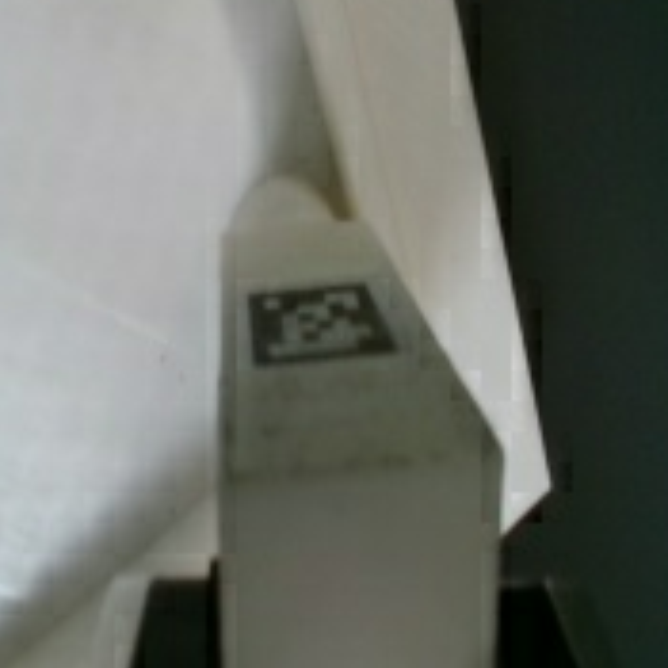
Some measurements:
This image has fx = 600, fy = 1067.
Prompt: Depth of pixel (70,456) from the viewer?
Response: About 14.9 cm.

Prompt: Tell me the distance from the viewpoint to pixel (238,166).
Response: About 14.4 cm.

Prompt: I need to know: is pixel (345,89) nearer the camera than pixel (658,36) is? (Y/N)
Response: Y.

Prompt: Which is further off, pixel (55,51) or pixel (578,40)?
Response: Pixel (578,40).

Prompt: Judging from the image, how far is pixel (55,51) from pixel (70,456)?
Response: About 5.6 cm.

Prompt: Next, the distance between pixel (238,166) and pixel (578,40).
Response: About 8.8 cm.

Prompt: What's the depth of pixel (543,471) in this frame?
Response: About 14.3 cm.

